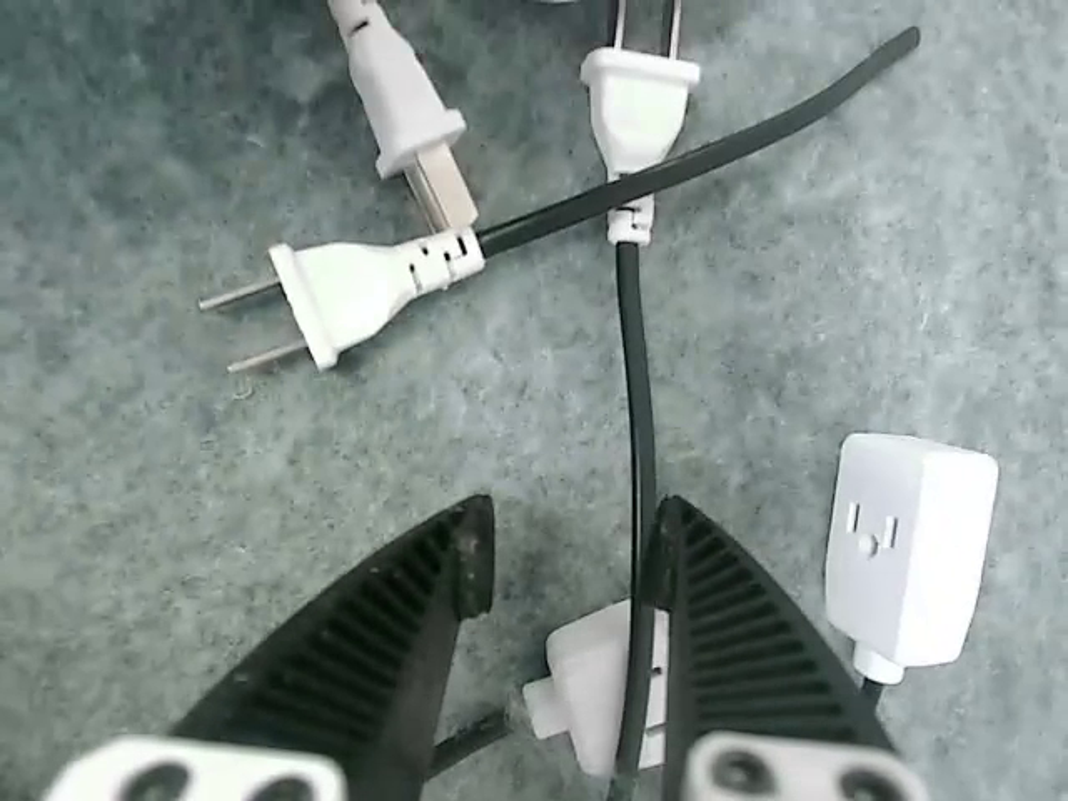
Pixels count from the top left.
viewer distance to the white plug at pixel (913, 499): 16.3 cm
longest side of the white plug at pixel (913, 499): 5.7 cm
